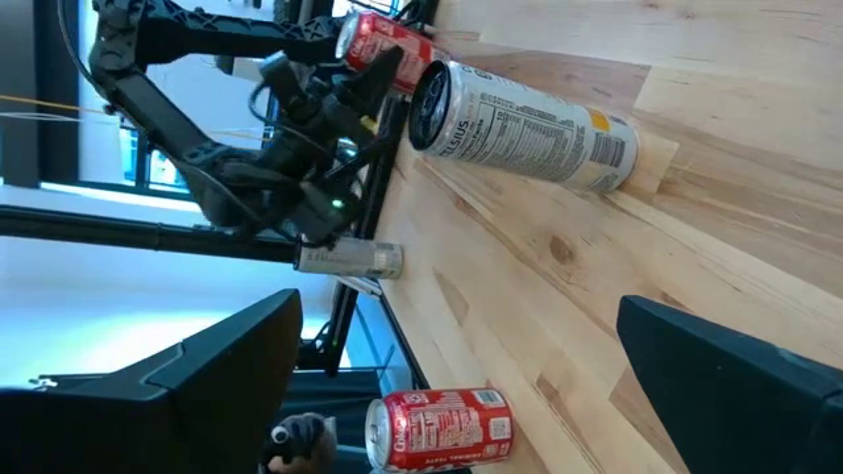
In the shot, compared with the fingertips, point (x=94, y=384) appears lower.
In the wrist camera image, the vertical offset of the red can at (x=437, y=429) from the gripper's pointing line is 0.21 m down.
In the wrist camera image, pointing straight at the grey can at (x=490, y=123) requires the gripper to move up.
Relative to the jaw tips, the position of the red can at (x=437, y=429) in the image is lower.
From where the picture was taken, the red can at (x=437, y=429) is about 0.35 m away.
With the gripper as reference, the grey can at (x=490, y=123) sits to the right.
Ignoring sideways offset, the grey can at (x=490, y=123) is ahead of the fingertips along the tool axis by 0.16 m.
